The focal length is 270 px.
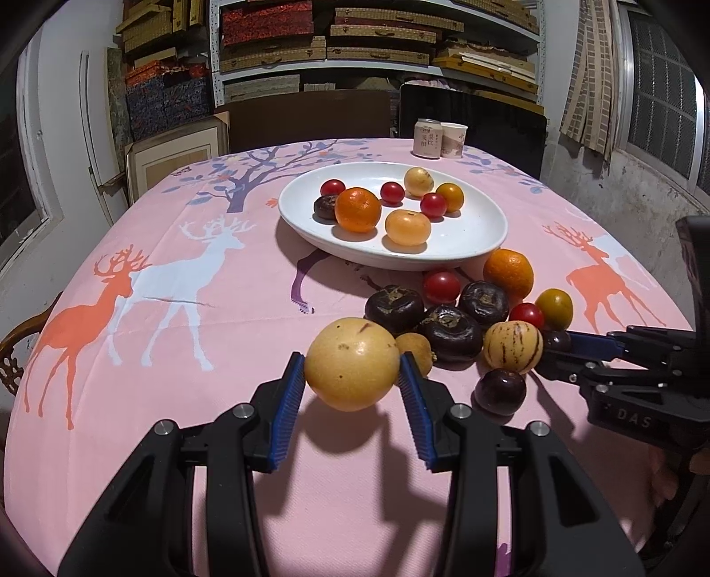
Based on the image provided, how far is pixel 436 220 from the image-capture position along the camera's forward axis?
304mm

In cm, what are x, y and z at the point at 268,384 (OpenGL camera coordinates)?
(-3.1, -3.5, -9.5)

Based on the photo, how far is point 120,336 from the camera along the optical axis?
170 millimetres

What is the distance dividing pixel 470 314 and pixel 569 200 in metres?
1.76

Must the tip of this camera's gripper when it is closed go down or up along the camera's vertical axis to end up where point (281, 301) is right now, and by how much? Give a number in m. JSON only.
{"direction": "up", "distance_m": 0.027}

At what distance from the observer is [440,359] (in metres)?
0.17

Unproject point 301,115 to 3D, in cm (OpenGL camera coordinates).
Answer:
(-24.5, 88.3, -114.0)

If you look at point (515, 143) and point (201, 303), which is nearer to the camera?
point (201, 303)

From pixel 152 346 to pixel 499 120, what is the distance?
171.1 centimetres

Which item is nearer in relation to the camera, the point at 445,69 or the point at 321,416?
the point at 321,416

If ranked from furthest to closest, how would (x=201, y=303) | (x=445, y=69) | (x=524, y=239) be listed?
(x=445, y=69), (x=524, y=239), (x=201, y=303)

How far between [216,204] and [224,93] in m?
1.20

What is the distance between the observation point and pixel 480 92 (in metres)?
1.13

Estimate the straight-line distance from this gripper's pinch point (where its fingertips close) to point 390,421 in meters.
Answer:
0.05

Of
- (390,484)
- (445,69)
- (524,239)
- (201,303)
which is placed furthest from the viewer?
(445,69)

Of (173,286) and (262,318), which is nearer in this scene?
(262,318)

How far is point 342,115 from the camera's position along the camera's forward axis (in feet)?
3.84

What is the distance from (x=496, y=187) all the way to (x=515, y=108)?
1.27 meters

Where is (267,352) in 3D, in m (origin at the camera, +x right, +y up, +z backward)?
(-0.057, -0.041, -0.177)

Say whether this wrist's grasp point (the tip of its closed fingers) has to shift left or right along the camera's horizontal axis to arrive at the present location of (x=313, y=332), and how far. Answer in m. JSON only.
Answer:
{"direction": "left", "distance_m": 0.027}

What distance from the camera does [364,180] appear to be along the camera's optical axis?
1.229ft

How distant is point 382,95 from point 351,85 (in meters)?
0.18

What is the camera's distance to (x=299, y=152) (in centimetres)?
57.4

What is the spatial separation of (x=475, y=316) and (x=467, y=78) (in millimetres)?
1606

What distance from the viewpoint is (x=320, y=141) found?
2.076ft

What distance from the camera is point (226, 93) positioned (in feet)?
3.36

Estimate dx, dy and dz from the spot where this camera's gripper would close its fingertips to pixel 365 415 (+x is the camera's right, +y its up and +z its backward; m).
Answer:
(0.009, -0.036, -0.015)
